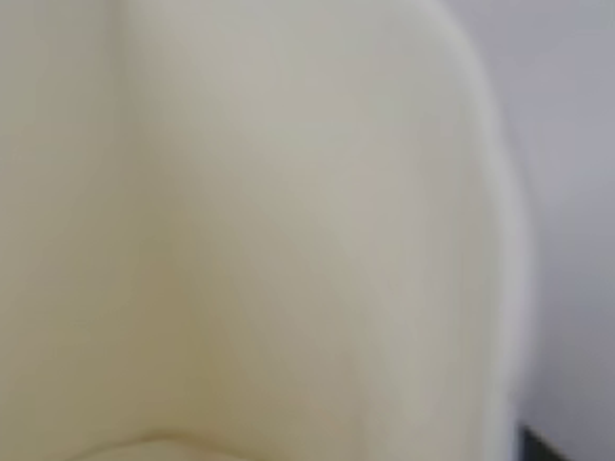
Question: farther from camera: the surface at x=171, y=438 or the surface at x=519, y=53?
Answer: The surface at x=519, y=53 is further.

Question: distance the surface at x=171, y=438 and the surface at x=519, y=161
Answer: It comes to 3.7 inches.

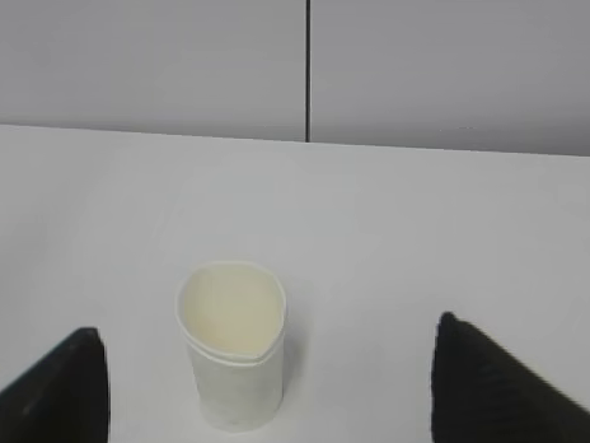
Question: farther from camera: the surface at x=534, y=19 or the surface at x=62, y=413?
Answer: The surface at x=534, y=19 is further.

Question: distance the surface at x=117, y=54 and the surface at x=310, y=204
Answer: It comes to 10.7 inches.

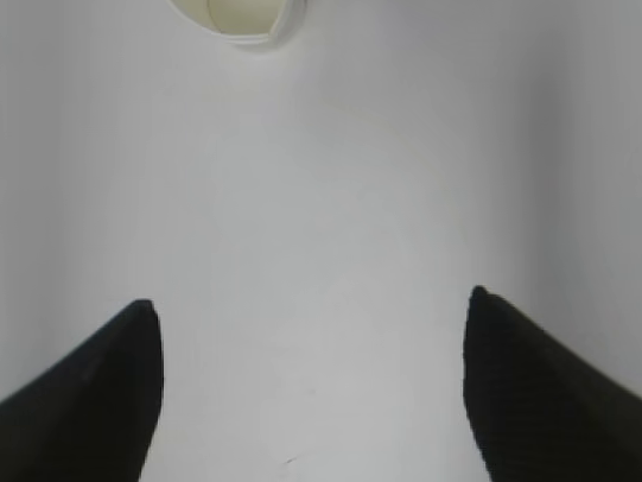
Question: distance the surface at x=37, y=42 and the surface at x=249, y=420
Answer: It comes to 10.9 inches.

